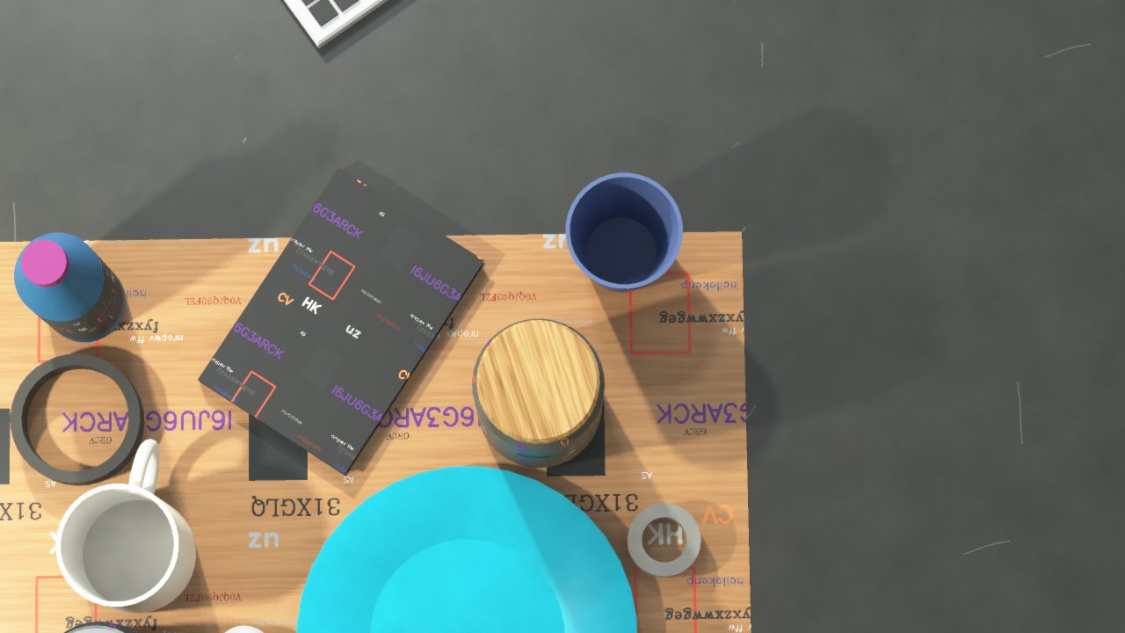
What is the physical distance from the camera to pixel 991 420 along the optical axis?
2236 mm

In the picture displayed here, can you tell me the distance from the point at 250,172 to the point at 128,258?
0.108 m

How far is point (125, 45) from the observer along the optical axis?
227.3cm

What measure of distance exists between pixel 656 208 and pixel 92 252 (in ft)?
1.296

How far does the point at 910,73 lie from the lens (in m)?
2.272

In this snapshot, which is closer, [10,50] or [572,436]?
[572,436]

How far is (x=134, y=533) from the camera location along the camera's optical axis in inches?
87.35

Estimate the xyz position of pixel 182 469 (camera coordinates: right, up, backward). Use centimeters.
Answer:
(-27.2, -11.0, -222.9)

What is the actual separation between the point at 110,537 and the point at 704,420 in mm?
433

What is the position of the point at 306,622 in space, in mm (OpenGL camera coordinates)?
(-181, -216, -2199)

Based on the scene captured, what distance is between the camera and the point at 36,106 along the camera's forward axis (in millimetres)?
2266

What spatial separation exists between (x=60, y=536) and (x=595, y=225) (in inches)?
17.42

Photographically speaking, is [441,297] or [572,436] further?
[441,297]

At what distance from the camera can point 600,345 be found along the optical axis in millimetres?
2242

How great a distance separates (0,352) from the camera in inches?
88.21

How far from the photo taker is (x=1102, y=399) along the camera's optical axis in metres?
2.238
